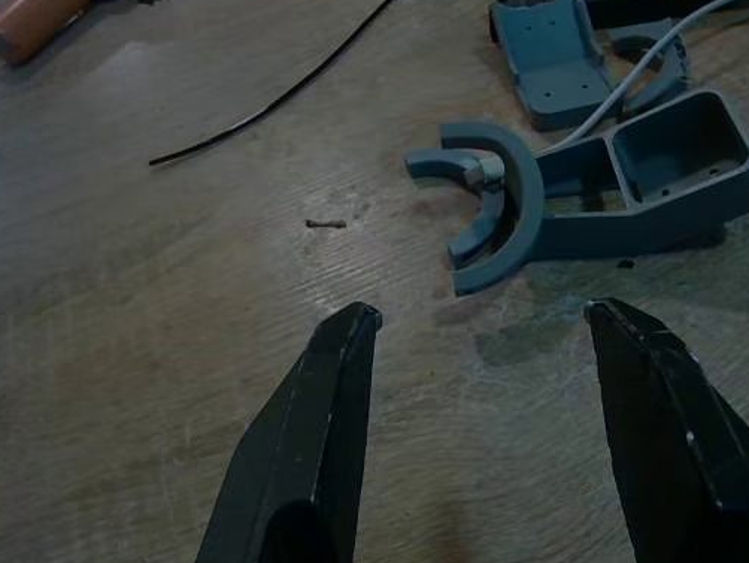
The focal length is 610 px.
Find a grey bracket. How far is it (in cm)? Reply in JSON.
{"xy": [546, 38], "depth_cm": 28.7}
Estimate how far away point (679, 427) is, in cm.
7.5
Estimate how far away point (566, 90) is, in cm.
27.1
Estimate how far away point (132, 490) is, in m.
0.184
